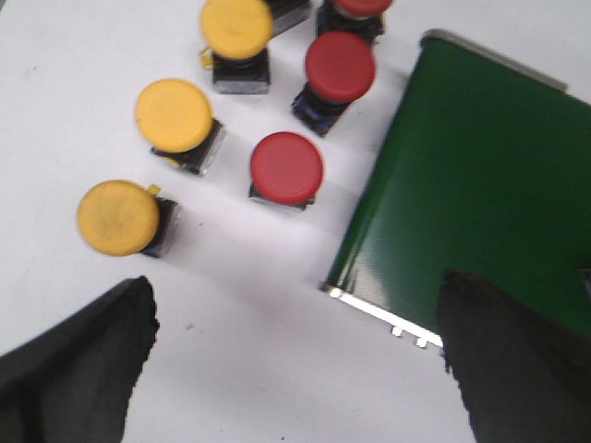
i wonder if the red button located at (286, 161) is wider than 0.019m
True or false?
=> True.
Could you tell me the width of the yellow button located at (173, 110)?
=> Approx. 3.8cm.
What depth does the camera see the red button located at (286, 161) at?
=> Approx. 22.8cm.
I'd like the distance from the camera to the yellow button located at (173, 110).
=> Approx. 22.6cm.
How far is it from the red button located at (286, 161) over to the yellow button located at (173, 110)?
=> Approx. 6.2cm.
